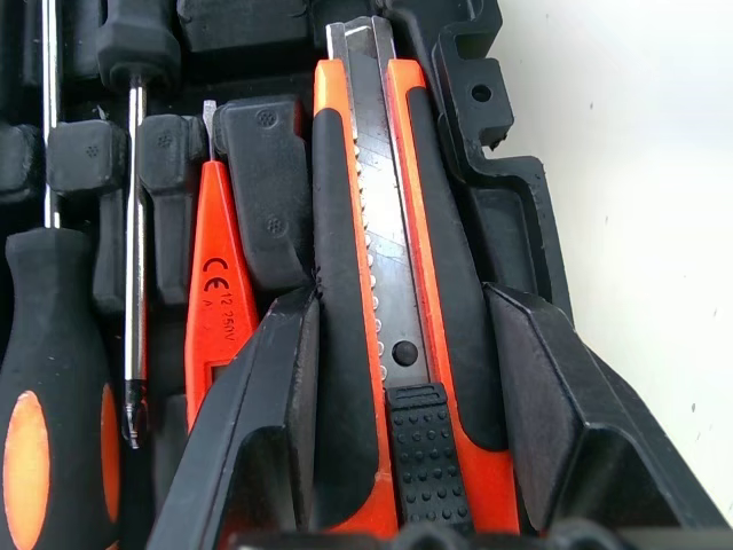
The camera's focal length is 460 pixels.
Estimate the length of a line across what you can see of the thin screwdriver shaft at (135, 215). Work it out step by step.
Real span ≈ 9.1 cm
Edges: (135, 83), (135, 448)
Span in the image = 448 - 83 = 365 px
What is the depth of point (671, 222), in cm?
12.5
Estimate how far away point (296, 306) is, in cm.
8.3
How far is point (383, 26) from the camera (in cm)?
11.6
